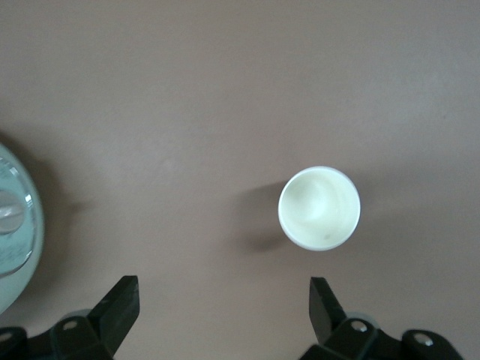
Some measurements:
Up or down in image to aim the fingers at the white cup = up
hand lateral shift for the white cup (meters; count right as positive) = +0.102
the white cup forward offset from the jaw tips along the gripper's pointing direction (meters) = 0.188
